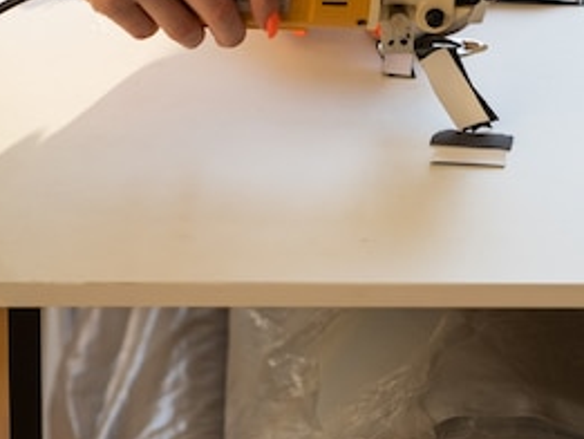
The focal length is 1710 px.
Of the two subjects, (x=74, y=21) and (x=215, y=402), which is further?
(x=215, y=402)

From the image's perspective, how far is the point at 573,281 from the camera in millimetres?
1080

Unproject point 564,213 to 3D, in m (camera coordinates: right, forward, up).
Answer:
(0.18, 1.14, 0.00)

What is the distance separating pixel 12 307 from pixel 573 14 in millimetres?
509

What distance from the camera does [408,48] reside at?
47.8 inches

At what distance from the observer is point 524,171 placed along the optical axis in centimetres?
118

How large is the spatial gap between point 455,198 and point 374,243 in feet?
0.25

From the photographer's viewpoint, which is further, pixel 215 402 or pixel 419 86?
pixel 215 402

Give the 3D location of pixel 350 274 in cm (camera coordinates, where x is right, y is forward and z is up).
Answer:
(4, 109, -3)

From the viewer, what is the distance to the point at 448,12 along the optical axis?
1195 mm

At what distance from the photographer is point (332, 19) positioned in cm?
120

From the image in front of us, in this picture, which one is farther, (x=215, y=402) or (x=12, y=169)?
(x=215, y=402)

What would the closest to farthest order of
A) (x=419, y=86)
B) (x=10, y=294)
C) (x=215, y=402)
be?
(x=10, y=294)
(x=419, y=86)
(x=215, y=402)

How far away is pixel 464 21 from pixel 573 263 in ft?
0.69

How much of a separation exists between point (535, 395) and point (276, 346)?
32cm

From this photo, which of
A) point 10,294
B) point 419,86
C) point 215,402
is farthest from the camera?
point 215,402

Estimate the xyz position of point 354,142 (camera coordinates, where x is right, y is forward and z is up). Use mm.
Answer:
(45, 1217, 55)

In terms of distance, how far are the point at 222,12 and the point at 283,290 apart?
209 millimetres

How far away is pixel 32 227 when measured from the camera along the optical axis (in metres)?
1.13

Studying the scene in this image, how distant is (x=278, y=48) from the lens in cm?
133

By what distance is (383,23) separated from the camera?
1.21 m

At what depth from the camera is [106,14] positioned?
1182 millimetres

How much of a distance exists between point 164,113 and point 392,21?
7.1 inches
